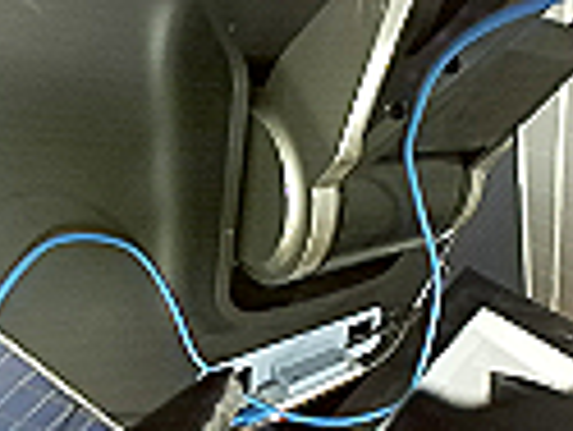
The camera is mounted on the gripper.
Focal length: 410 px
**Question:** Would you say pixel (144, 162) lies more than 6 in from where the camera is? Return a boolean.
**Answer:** True

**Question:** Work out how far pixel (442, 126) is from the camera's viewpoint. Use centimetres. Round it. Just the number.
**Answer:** 23

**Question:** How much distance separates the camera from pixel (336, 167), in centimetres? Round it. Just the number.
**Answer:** 21

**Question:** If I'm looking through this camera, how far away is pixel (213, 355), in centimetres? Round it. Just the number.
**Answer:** 33

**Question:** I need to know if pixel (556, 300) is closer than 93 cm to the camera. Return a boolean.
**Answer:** False

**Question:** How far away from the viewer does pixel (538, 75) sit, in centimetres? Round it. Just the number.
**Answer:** 22

